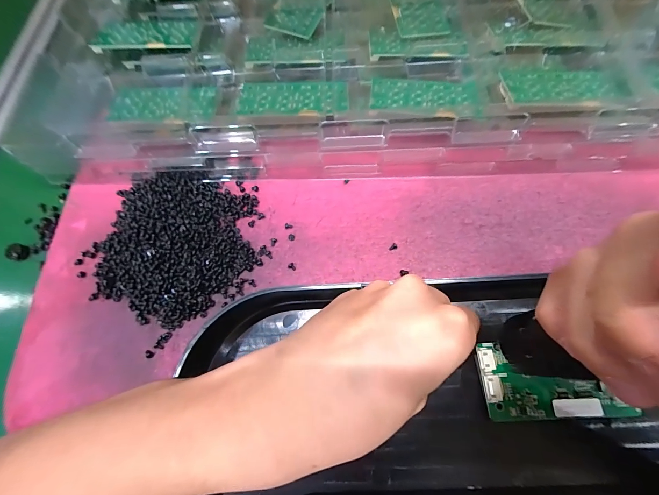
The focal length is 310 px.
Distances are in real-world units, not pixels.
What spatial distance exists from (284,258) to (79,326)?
6.41 inches

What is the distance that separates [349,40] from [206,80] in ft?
0.450

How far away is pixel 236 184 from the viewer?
0.898 feet

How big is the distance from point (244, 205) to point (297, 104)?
9.7 cm

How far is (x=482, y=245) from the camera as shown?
24.7 centimetres

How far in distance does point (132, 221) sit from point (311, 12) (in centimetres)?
25.5

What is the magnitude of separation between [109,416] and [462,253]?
0.246m

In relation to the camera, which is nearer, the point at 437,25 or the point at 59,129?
the point at 59,129

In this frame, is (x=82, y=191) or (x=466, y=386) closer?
(x=466, y=386)

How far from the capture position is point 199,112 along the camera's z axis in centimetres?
26.7

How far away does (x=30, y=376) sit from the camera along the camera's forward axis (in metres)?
0.224

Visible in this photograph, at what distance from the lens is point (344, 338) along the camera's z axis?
5.33 inches

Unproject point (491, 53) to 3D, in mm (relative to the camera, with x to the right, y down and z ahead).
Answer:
(145, -174, 277)

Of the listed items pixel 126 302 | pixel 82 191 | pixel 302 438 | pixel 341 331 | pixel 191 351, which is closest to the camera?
pixel 302 438

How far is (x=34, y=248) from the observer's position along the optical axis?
265mm

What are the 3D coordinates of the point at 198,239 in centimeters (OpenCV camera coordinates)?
(-10.6, -0.6, 24.9)

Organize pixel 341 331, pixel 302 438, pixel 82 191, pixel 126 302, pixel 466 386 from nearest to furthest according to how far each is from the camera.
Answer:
1. pixel 302 438
2. pixel 341 331
3. pixel 466 386
4. pixel 126 302
5. pixel 82 191

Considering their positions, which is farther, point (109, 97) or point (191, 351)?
point (109, 97)

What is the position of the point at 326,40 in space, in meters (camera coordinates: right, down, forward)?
(-0.003, -0.196, 0.293)

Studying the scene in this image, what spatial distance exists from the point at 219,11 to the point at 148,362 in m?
0.319

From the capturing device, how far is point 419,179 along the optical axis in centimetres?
26.9

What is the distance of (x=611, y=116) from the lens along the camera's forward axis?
246mm

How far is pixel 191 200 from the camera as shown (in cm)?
26.0
